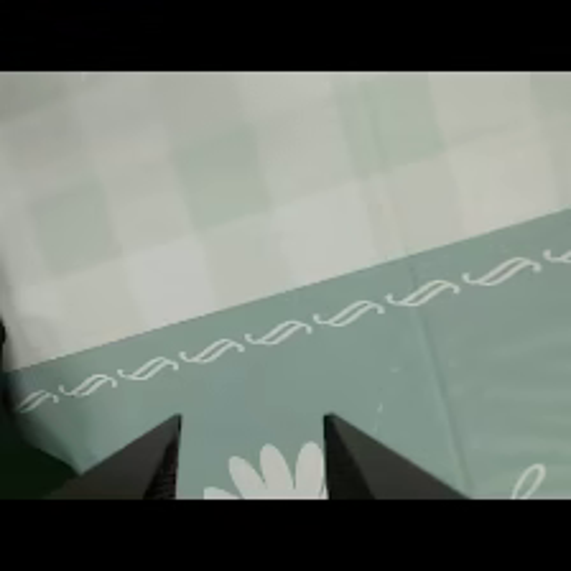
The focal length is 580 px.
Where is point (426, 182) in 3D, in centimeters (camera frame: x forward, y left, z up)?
(26.3, -8.0, 6.1)

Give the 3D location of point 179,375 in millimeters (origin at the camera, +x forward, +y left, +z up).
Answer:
(298, 35, -30)

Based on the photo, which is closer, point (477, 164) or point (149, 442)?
point (149, 442)

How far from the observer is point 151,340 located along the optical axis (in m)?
0.30

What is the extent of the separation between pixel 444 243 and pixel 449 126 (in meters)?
0.05

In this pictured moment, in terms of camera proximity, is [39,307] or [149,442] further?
[39,307]

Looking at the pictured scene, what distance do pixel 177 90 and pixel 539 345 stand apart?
0.20m

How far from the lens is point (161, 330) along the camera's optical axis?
11.63 inches

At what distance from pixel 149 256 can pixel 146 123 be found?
63 millimetres

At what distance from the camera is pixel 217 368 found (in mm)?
293

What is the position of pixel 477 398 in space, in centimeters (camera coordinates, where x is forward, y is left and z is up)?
(27.4, -10.8, -3.8)

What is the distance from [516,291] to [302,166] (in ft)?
0.37

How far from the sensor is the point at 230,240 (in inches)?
11.09

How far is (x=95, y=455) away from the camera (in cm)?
31.4

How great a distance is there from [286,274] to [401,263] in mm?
53

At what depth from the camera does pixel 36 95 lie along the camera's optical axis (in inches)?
11.24

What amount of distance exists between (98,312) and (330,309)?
11.8cm

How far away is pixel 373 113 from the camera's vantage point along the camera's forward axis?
26.2cm

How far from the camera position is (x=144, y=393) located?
0.30 m

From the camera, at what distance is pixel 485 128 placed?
0.838ft

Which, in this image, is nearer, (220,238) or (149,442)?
(149,442)
